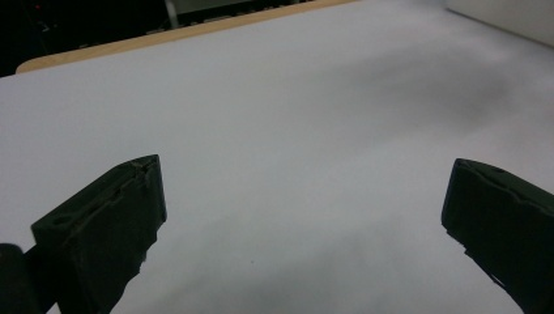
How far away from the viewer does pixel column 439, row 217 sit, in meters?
0.17 m.
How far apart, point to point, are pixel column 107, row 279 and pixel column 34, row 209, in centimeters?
17 cm.
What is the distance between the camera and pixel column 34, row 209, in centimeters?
19 cm.
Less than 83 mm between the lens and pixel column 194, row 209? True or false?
False.
